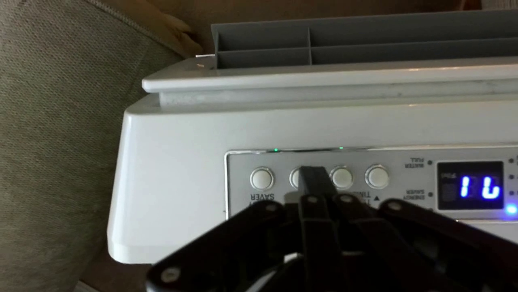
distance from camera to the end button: 20 cm
